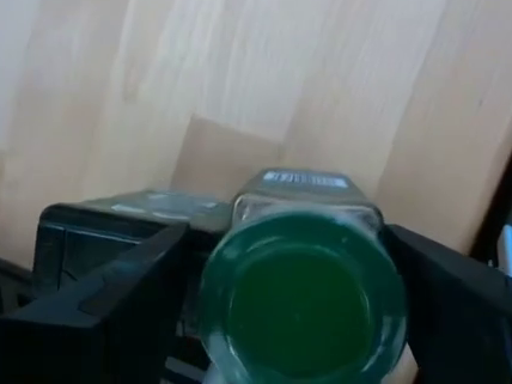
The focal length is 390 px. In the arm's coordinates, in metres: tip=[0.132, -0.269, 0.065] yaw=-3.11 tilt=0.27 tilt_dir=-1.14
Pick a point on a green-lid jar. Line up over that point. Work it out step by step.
Green-lid jar: pixel (305, 292)
Going straight down, the gripper lands at: (273, 240)
Offset right in the image ≈ 0.006 m
Offset up in the image ≈ 0.000 m
Image right, in the arm's axes = (cos(yaw), sin(yaw)) = (cos(-3.11), sin(-3.11)) = (-1.000, -0.032)
Image up, in the arm's axes = (-sin(yaw), cos(yaw)) = (0.032, -1.000)
Move = offset right × image right + offset up × image up = 0.006 × (-1.000, -0.032) + 0.000 × (0.032, -1.000) = (-0.006, 0.000) m
Target = tip + move = (0.132, -0.269) + (-0.006, 0.000) = (0.126, -0.269) m
Distance to move = √((-0.006)² + 0.000²) = 0.006 m
Lined up already (within 0.02 m)? 0.006 < 0.02, so yes
